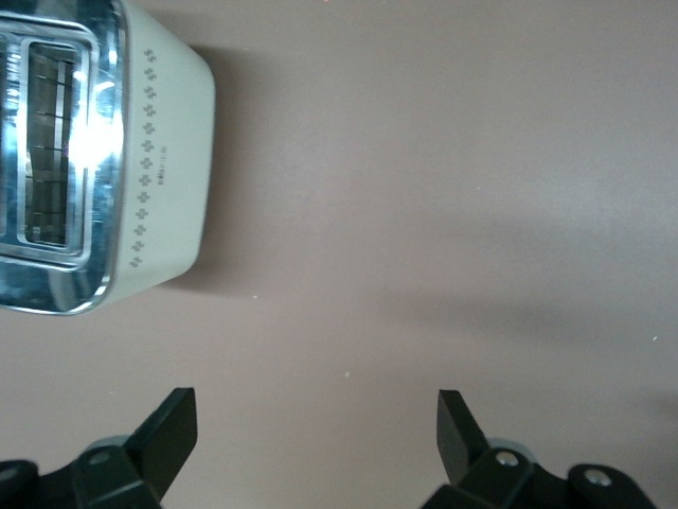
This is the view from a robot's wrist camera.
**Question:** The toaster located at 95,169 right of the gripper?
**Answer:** no

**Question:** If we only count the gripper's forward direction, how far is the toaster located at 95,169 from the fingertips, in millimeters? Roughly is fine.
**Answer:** 132 mm

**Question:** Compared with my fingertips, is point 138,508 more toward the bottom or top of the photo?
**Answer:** bottom

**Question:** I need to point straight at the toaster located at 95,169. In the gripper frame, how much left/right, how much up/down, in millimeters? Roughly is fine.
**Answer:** 163 mm left, 114 mm up

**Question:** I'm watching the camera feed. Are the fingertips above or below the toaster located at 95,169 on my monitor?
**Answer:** below

